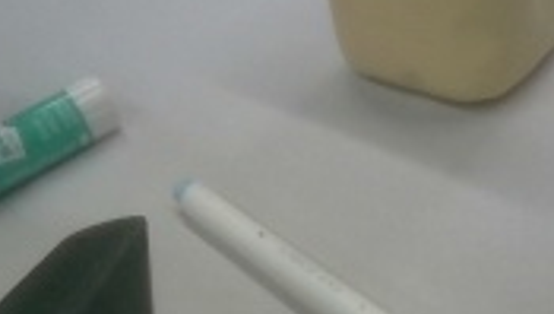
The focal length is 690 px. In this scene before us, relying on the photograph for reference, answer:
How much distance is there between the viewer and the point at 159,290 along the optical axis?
0.768ft

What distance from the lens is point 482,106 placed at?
0.273 m

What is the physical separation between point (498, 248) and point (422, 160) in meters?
0.051

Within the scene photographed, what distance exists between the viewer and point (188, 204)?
251mm

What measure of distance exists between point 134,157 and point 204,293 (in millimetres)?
89

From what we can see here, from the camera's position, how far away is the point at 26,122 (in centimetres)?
28.7

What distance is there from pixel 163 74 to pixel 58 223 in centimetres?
10.2

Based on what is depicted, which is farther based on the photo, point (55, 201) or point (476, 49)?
point (55, 201)

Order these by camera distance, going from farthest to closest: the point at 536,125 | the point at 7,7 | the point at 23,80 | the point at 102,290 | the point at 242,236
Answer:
the point at 7,7, the point at 23,80, the point at 536,125, the point at 242,236, the point at 102,290

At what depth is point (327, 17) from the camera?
0.352 m

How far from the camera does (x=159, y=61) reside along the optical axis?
13.87 inches

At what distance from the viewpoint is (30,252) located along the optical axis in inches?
10.29

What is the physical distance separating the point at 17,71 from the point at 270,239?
213 mm

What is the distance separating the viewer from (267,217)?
25.0 centimetres

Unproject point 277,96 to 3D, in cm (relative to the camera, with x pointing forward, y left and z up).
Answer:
(30.7, 0.0, 2.6)

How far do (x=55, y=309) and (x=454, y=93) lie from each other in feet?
0.709

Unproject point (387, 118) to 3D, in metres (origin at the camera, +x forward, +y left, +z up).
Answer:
(0.279, -0.045, 0.015)

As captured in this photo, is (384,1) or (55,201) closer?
(384,1)

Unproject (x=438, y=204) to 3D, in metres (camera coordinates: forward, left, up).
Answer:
(0.237, -0.057, -0.017)

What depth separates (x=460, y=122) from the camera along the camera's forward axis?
0.882ft

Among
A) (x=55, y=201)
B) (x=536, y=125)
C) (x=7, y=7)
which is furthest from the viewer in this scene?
(x=7, y=7)

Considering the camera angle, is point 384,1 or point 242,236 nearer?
point 242,236

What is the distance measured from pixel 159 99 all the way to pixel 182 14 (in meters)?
0.082
